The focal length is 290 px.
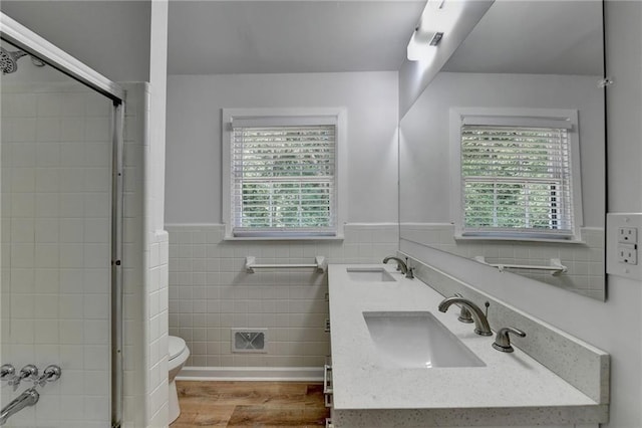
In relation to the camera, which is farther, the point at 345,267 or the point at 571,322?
the point at 345,267

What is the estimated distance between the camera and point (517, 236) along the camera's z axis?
0.99m

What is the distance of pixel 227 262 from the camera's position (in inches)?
92.4

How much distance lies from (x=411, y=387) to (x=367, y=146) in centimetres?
194

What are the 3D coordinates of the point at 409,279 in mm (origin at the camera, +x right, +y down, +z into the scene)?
(555, 410, 1838)

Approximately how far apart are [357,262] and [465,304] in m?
1.37

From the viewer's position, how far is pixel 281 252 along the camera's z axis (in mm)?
2346

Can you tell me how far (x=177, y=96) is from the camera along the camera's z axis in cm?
237

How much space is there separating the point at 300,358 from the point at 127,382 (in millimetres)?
1350

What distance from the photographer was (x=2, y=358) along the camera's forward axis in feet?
4.17

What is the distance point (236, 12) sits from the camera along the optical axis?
1.71 meters

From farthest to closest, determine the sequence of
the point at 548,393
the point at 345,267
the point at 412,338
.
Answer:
the point at 345,267, the point at 412,338, the point at 548,393

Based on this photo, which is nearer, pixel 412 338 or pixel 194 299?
pixel 412 338

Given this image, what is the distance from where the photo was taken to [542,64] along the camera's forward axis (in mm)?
868

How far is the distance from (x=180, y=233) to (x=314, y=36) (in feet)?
5.76

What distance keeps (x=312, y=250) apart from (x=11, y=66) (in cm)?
187

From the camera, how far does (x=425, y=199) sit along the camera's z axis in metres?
1.76

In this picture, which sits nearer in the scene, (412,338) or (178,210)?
(412,338)

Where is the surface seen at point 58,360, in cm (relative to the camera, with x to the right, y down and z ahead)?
(-111, 62, 125)

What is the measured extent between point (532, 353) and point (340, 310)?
25.2 inches

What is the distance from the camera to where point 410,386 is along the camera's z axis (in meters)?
0.69

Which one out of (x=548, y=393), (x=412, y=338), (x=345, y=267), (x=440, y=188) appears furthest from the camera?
(x=345, y=267)

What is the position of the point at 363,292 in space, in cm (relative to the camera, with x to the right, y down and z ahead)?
(22, 40, 150)
